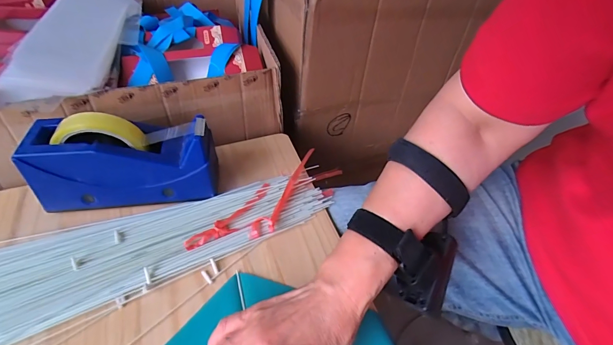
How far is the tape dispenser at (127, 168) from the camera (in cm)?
39.4
